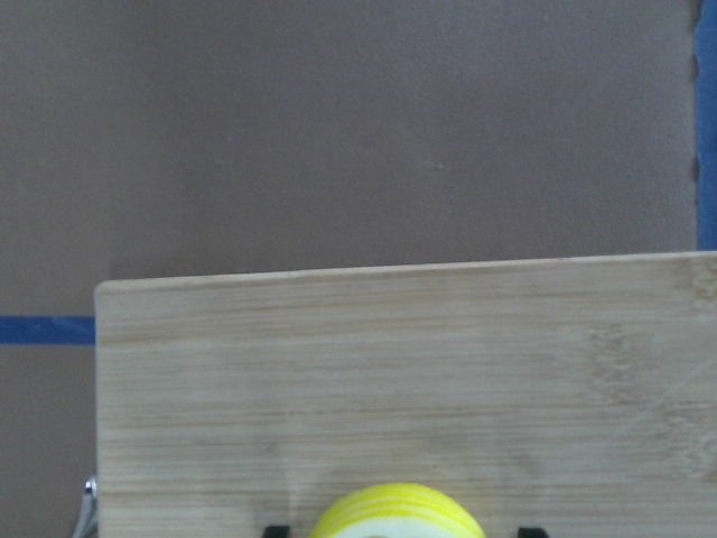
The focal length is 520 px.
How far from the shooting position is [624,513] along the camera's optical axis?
0.151 metres

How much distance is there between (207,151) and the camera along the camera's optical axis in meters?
0.183

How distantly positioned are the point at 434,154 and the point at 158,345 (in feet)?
0.360

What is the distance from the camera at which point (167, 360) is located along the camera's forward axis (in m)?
0.162

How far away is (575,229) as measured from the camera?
171 millimetres

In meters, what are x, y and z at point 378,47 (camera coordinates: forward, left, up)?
(0.180, -0.006, 0.076)

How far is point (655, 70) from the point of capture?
0.171 m

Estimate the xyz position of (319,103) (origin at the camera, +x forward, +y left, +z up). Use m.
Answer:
(0.181, 0.014, 0.057)

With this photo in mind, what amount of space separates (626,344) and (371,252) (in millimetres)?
83

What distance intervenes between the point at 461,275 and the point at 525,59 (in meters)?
0.079

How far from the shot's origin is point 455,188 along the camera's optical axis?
0.574 feet

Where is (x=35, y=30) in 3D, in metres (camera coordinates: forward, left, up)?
(0.192, 0.121, 0.088)

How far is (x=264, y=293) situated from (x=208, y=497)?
6.5 centimetres

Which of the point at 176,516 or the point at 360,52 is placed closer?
the point at 176,516

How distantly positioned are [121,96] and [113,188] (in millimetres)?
34

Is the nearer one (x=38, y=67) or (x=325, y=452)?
(x=325, y=452)

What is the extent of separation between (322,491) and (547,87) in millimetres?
149

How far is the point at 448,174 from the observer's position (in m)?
0.176

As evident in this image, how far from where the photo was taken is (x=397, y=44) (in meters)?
0.180

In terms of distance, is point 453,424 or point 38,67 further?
point 38,67

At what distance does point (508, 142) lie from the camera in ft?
0.572
